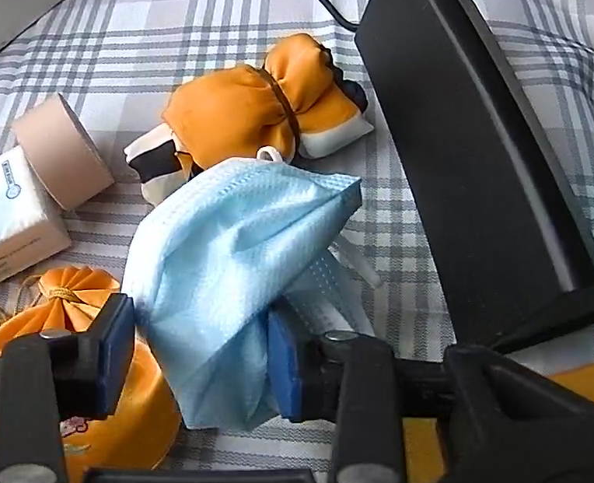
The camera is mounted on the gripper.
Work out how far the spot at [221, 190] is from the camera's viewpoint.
It's 133 mm away.
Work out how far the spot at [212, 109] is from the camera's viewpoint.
It's 219 mm away.
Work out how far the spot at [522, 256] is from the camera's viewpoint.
It's 171 mm away.
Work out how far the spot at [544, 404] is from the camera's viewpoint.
It's 82 mm away.
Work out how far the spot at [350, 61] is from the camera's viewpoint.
It's 276 mm away.
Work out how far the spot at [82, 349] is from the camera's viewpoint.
It's 98 mm away.
